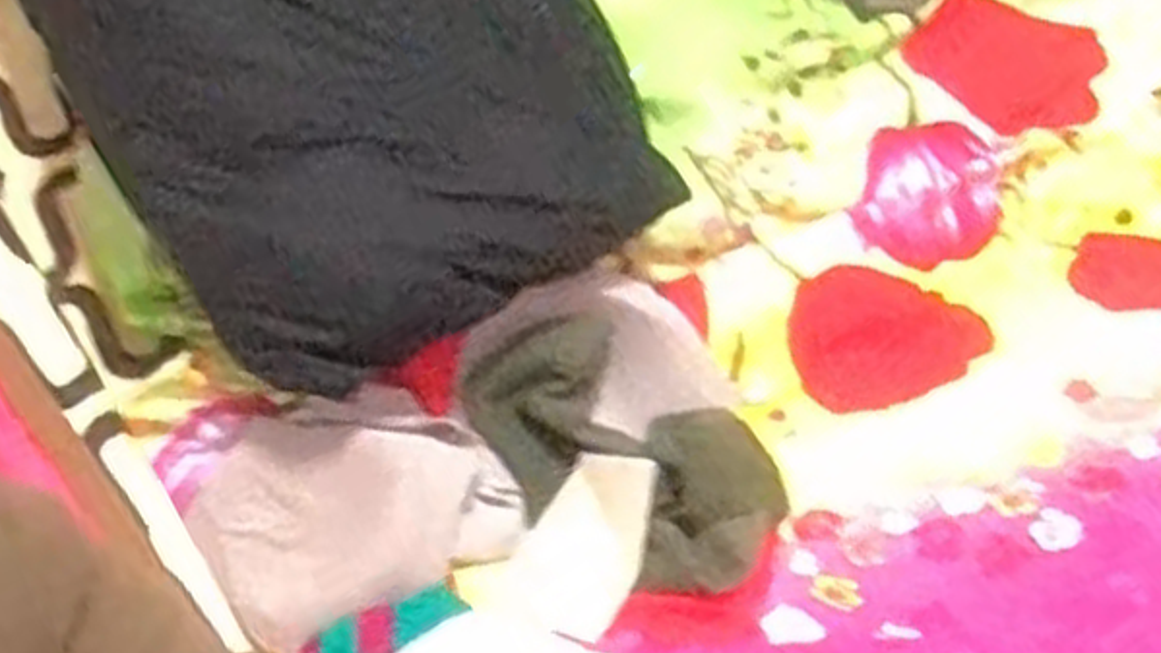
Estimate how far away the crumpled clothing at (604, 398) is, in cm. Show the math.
Endpoints: (529, 290), (716, 593)
True size ≈ 21.8 cm
Size in pixels = √((716 − 529)² + (593 − 290)²) = 356 px
Focal length ≈ 1370 px
Distance from the camera = focal length × true size / size in pixels = 1370 × 21.8 / 356 = 83.9 cm
